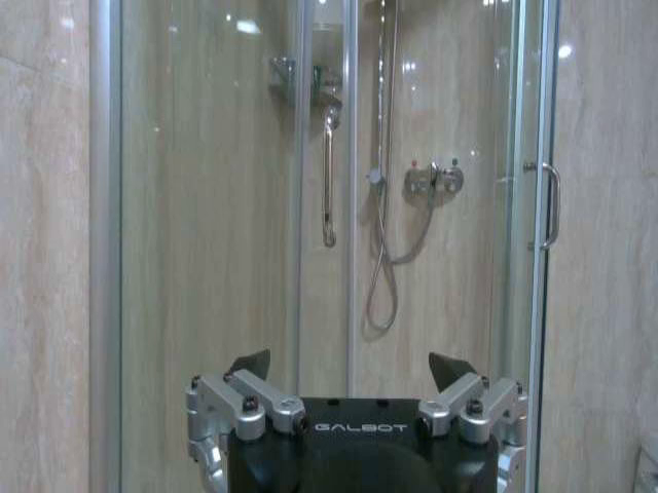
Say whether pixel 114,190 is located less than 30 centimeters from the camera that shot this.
No.

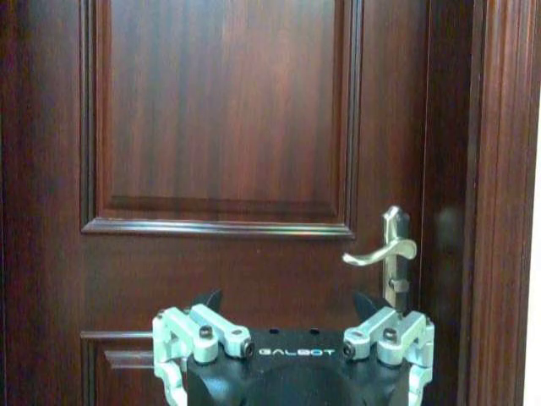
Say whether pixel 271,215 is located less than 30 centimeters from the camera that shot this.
No.

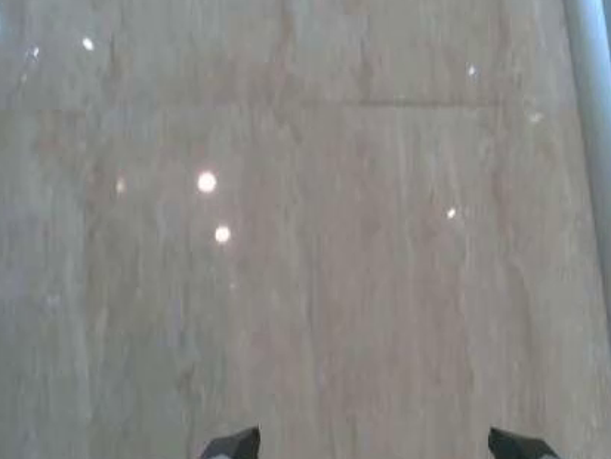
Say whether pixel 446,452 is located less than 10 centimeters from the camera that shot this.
No.

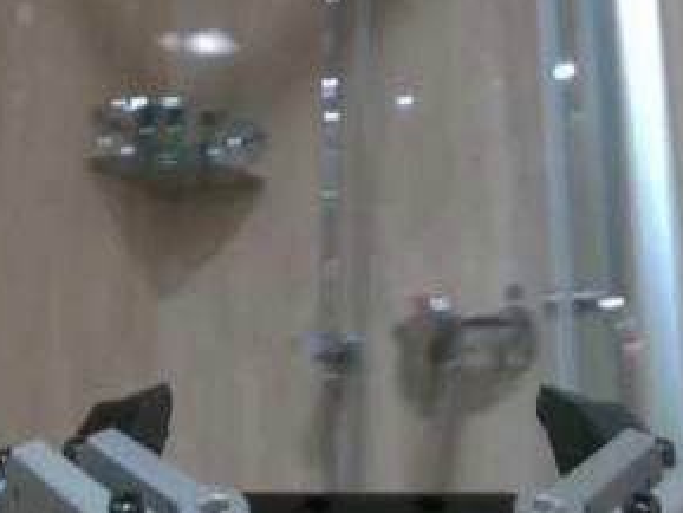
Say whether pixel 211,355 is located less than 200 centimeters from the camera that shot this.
Yes.

